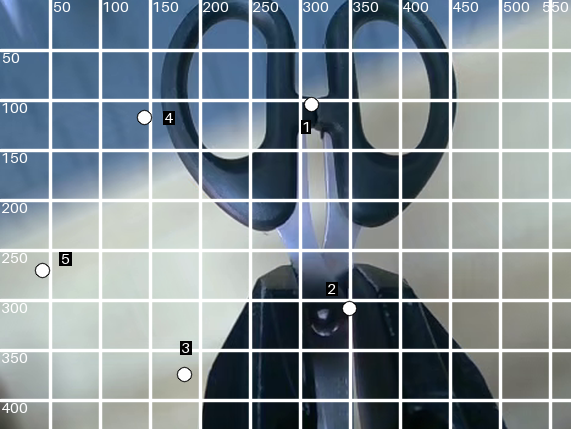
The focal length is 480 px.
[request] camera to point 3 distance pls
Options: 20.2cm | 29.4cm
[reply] 20.2cm
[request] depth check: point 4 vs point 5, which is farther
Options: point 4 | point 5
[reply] point 5
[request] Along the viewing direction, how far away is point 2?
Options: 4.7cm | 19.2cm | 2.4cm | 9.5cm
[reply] 9.5cm
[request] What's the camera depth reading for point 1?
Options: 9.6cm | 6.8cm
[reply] 9.6cm
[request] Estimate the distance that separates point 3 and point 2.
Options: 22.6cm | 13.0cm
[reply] 13.0cm
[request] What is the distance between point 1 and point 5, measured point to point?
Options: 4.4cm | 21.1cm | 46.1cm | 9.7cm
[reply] 21.1cm
